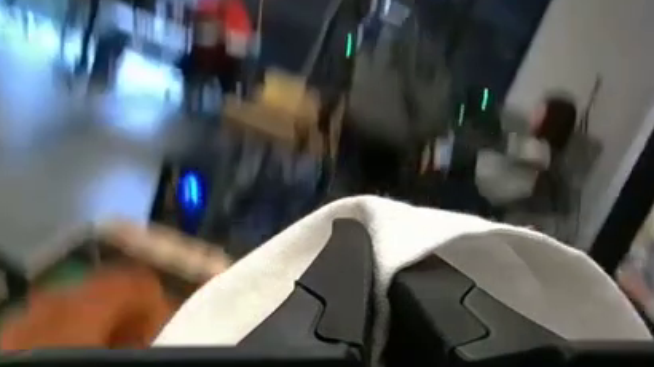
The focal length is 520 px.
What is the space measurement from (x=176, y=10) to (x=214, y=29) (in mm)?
425

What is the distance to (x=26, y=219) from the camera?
8.311 ft

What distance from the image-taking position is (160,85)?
5.170 meters

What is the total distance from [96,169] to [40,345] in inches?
118.35

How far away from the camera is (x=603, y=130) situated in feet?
16.590

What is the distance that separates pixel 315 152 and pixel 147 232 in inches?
58.52

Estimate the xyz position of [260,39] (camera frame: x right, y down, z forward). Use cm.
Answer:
(-66.6, -144.9, 510.2)

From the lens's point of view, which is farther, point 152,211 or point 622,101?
point 622,101

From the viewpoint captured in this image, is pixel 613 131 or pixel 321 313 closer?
pixel 321 313

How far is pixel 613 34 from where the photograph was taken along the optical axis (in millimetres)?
4878

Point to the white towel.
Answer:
(472, 256)

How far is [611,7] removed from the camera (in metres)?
4.833

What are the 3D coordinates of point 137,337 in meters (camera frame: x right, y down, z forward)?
(-0.218, 0.177, 0.598)

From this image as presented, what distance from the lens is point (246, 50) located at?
5118mm

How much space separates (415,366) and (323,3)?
207.90 inches

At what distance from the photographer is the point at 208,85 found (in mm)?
5173

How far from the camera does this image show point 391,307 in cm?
8.4

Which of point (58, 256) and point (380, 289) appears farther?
point (58, 256)
